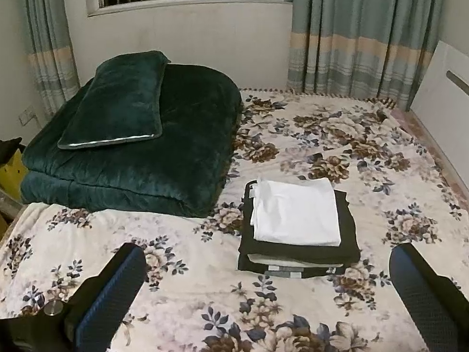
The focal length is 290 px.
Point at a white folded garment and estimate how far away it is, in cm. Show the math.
Position in the image: (296, 212)
Endpoints: (252, 211), (337, 211)
Size in the image = 337 - 252 = 85 px
True size ~ 23.8 cm
Depth = focal length * true size / size in the image = 290 * 23.8 / 85 = 81.2 cm
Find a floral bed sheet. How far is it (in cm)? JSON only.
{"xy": [179, 312], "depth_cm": 68.1}
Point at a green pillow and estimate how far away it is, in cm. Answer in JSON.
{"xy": [117, 109], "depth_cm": 102.5}
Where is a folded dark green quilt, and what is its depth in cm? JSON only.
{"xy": [141, 164], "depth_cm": 94.4}
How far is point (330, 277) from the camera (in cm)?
81.5
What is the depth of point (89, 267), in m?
0.75
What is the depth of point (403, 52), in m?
1.67
